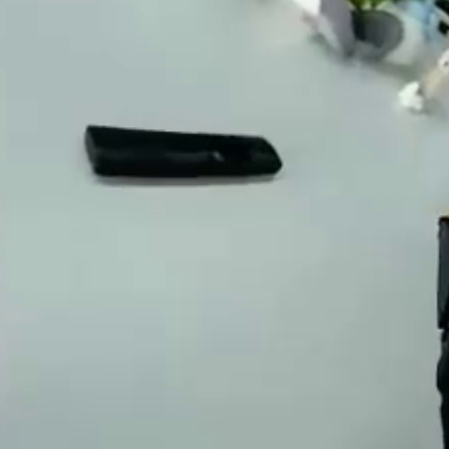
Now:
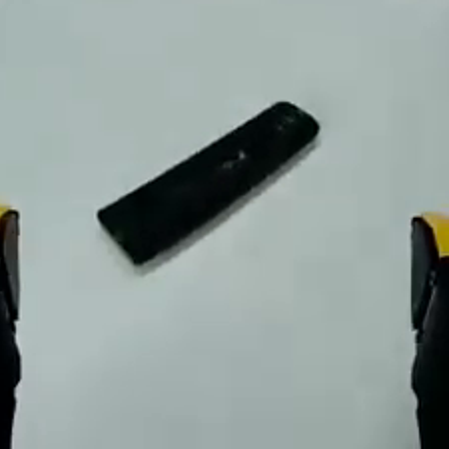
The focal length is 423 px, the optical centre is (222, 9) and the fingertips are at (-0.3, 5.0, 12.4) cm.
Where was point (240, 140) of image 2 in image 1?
[220, 144]
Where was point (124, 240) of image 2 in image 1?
[102, 155]
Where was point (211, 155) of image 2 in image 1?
[194, 140]
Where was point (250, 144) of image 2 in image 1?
[226, 151]
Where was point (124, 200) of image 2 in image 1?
[115, 130]
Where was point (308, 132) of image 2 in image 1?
[272, 168]
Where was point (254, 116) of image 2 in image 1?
[238, 135]
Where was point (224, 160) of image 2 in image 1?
[202, 150]
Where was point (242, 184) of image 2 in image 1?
[207, 170]
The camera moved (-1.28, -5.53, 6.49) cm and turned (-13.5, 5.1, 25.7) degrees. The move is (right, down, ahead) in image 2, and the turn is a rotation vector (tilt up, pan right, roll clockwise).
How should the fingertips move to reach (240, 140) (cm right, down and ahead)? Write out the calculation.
Same point in image 1: (220, 144)
Lens distortion: small
With the camera's turn undone = (220, 144) rotated by (13.5, -5.1, -25.7) degrees = (219, 39)
Disparity in y = 39 - 140 = -101 px
Pixels from centre = 39 - 9 = 30 px
Depth = (focal length * move down - pixels from centre * move ahead) / disparity = (423 * (-5.53) - 30 * 6.49) / (-101) = (-2339.19 - 194.7) / (-101) = -2533.89 / (-101) = 25.1 cm
Right of the camera ~ 1.1 cm
Down from the camera ~ 8.0 cm
From the fingertips = (right, down, depth) - fingertips = (1.1, 8.0, 25.1) - (-0.3, 5.0, 12.4) = (1.4, 3.0, 12.7) cm
Is that point where the fingertips would close? no
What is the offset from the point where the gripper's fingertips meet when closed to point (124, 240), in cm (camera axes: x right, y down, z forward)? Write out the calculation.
Same point in image 1: (102, 155)
Lens distortion: too large to triangulate
Depth ~ 18.3 cm
Right of the camera ~ -4.8 cm
Down from the camera ~ 11.4 cm
From the fingertips = (right, down, depth) - fingertips = (-4.8, 11.4, 18.3) - (-0.3, 5.0, 12.4) = (-4.5, 6.4, 5.9) cm
Is that point where the fingertips would close? no
